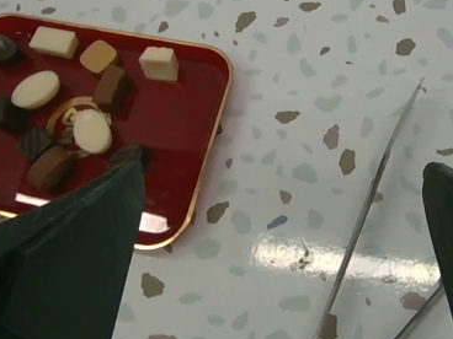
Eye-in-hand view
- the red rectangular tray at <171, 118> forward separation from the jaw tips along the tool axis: 16.9 centimetres
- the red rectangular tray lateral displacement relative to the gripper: 9.2 centimetres left
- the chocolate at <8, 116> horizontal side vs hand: left
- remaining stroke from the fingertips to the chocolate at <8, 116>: 16.4 centimetres
